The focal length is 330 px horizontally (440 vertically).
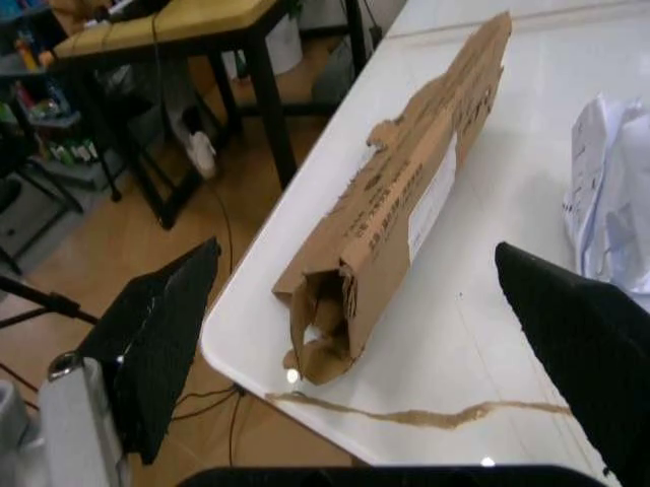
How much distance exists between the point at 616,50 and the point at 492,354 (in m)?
0.287

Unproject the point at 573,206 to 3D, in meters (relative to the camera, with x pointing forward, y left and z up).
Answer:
(0.203, -0.156, 0.017)

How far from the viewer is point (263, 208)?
1625 mm

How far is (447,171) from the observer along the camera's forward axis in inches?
8.67

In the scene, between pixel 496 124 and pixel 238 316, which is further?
pixel 496 124

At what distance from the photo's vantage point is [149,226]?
1778 millimetres

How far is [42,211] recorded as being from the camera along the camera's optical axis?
2.204 m

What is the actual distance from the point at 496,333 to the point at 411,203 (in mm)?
75

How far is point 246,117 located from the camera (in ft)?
7.288

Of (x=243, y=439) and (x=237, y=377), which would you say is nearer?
(x=237, y=377)

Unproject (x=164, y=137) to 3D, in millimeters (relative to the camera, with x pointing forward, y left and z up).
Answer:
(2294, 1119, 559)

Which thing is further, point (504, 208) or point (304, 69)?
point (304, 69)

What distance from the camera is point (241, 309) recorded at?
24.6 centimetres

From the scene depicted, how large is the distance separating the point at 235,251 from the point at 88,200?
4.319 feet

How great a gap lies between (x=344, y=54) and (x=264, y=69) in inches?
47.01

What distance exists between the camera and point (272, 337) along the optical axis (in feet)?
0.740

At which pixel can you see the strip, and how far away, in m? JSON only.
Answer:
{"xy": [406, 194], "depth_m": 0.172}

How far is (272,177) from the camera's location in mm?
1756
